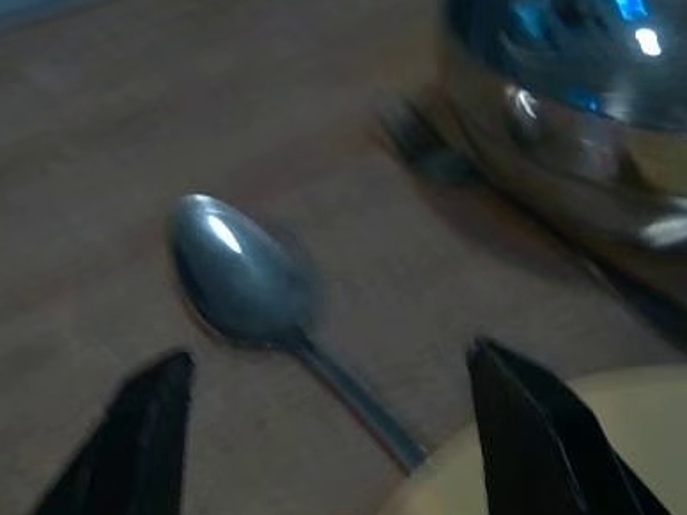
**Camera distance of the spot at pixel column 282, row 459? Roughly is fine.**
Measured from the camera, the spot at pixel column 282, row 459 is 0.20 metres away.

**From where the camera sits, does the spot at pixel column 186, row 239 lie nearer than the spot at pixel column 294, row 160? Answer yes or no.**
yes

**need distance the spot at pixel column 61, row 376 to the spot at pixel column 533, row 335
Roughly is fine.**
A straight line from the spot at pixel column 61, row 376 to the spot at pixel column 533, row 335 would be 0.15 metres long.

